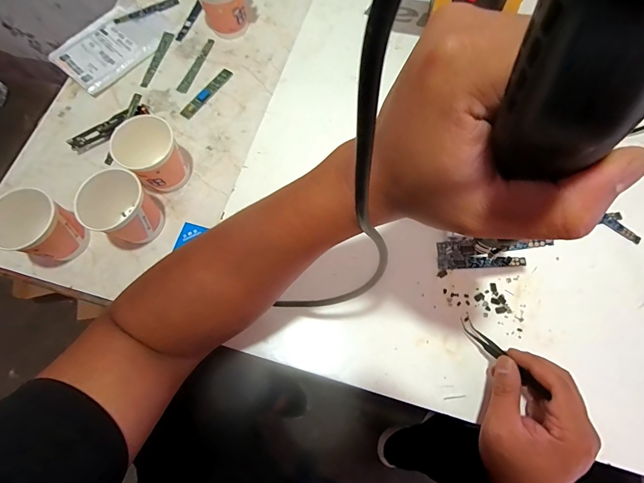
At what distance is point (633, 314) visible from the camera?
1.220 ft

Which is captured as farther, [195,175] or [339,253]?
[195,175]

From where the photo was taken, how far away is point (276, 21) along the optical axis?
1.764 feet

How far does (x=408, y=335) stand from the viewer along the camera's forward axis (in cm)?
37.2

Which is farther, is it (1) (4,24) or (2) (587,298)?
(1) (4,24)

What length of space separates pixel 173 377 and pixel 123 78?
441mm

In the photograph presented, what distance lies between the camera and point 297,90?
50.4cm

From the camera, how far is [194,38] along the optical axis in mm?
536

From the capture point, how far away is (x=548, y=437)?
274 millimetres

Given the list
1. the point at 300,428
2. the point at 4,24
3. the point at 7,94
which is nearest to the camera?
the point at 300,428

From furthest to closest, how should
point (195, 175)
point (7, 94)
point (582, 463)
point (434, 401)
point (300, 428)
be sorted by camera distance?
point (7, 94) > point (300, 428) > point (195, 175) > point (434, 401) > point (582, 463)

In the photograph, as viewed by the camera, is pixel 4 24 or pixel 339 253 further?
pixel 4 24

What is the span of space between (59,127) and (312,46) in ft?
1.226

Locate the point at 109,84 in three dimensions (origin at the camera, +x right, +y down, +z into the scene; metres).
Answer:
(-0.301, -0.222, 0.507)

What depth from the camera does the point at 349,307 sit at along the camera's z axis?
385 millimetres

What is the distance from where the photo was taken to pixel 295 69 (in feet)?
1.674

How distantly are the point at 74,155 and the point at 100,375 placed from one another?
34.8cm

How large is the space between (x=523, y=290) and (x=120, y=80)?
1.968 feet

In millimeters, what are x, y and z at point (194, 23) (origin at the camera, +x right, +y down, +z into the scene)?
(-195, -335, 548)

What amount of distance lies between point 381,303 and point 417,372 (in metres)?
0.080

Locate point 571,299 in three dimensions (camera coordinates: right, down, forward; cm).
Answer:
(27.8, 6.5, 38.0)

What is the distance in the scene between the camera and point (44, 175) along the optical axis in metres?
0.476

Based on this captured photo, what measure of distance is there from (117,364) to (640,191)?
591mm
